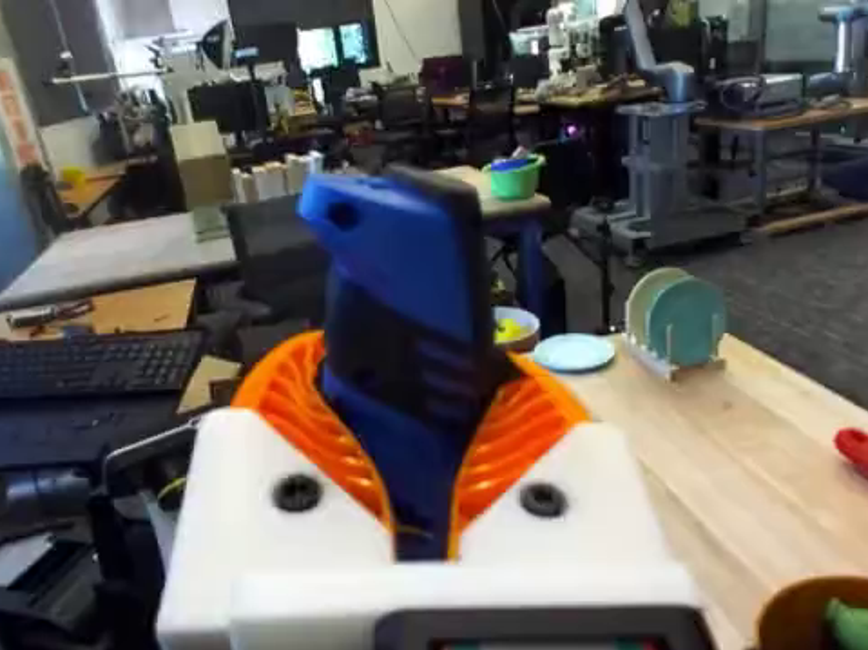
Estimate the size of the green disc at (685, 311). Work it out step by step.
Physical size ≈ 11.3 cm
Edges: (685, 279), (685, 364)
Apparent size = 364 - 279 = 85 px
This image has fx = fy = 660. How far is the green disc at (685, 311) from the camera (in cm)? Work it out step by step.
Distance from the camera = focal length × physical size / apparent size = 660 × 11.3 / 85 = 87.7 cm
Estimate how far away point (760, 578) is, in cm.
54.5
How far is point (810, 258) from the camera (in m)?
3.57
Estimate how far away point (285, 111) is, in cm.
516.9
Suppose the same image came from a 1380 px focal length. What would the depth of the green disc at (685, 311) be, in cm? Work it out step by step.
Distance from the camera = focal length × physical size / apparent size = 1380 × 11.3 / 85 = 183.5 cm
